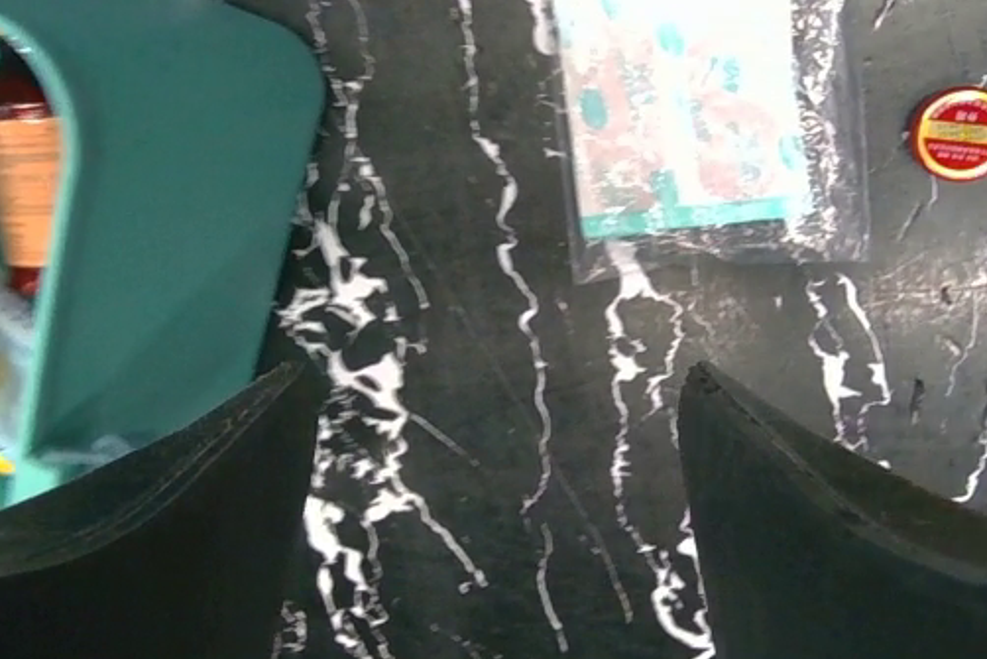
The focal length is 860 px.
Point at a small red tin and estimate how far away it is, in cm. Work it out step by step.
Position in the image: (964, 132)
Endpoints: (960, 87), (960, 179)
Size in the image = 179 - 87 = 92 px
Physical size ≈ 2.5 cm
Depth = focal length × physical size / size in the image = 860 × 2.5 / 92 = 23.4 cm
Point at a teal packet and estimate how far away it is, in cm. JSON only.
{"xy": [693, 63], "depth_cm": 24.4}
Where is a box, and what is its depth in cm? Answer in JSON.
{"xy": [181, 179], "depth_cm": 20.9}
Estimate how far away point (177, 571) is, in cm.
8.6
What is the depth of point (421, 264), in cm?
29.1
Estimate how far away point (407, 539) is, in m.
0.324
